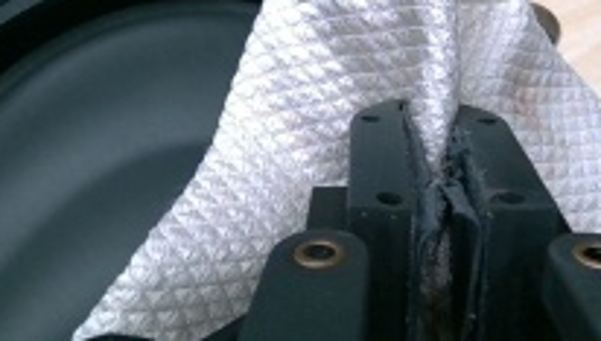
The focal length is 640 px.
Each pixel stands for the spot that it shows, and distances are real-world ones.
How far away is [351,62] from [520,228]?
59mm

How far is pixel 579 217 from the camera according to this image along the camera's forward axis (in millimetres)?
122

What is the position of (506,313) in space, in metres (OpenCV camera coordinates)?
(0.027, 0.018, 0.081)

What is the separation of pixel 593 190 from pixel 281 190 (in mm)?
64

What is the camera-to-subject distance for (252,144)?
0.127 m

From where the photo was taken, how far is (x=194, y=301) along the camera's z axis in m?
0.109

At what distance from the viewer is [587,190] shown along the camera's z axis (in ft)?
0.410

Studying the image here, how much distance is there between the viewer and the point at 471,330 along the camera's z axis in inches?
3.38

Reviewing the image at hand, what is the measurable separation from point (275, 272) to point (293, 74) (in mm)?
67

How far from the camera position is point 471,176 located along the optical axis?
0.088m

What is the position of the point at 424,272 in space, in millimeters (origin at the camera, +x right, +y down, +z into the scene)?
(18, 15, 92)

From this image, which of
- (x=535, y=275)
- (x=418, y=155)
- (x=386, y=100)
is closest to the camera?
(x=535, y=275)

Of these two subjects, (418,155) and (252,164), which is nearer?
(418,155)

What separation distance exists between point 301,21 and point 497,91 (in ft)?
0.146

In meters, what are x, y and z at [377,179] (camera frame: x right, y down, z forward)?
(0.011, 0.001, 0.085)

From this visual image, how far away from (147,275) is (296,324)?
0.181 ft

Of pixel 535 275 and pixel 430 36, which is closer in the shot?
pixel 535 275

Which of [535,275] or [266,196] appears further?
[266,196]

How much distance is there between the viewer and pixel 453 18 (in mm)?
116

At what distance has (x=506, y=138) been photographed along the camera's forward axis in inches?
3.75

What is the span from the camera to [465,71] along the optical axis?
0.433 ft

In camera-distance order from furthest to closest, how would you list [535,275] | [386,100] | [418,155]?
[386,100] > [418,155] > [535,275]

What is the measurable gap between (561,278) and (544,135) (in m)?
0.074
